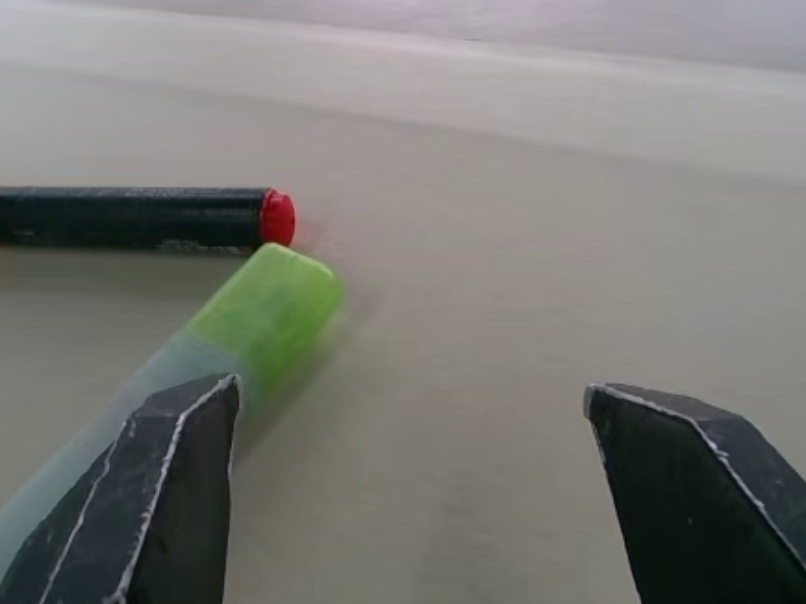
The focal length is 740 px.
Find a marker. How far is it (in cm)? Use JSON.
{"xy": [173, 219], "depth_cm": 17.6}
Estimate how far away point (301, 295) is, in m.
0.149
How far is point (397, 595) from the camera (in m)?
0.110
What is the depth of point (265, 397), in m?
0.146
